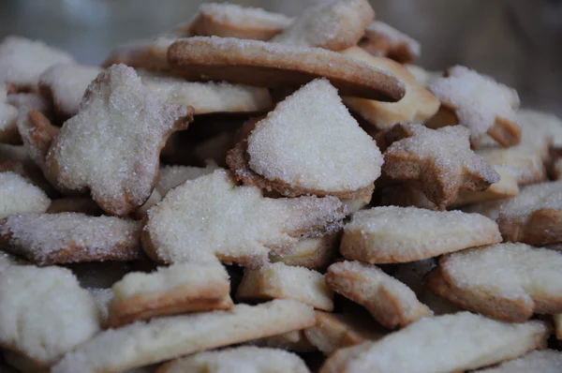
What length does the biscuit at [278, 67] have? About 2.9 inches, I think.
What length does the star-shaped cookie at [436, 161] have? About 1.4 inches, I think.
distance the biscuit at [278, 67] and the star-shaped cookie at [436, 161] Straight line: 2.2 inches.
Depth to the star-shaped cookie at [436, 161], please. I'd say 10.5 inches.
